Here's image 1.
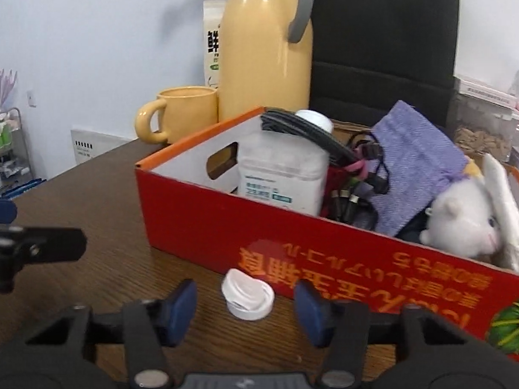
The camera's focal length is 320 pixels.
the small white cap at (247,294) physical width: 0.04 metres
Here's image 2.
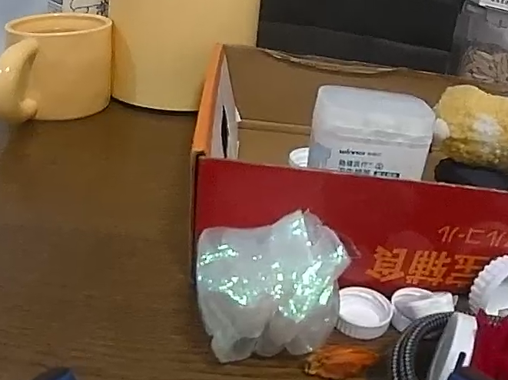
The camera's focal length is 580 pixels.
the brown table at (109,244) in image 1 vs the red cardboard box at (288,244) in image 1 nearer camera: The red cardboard box
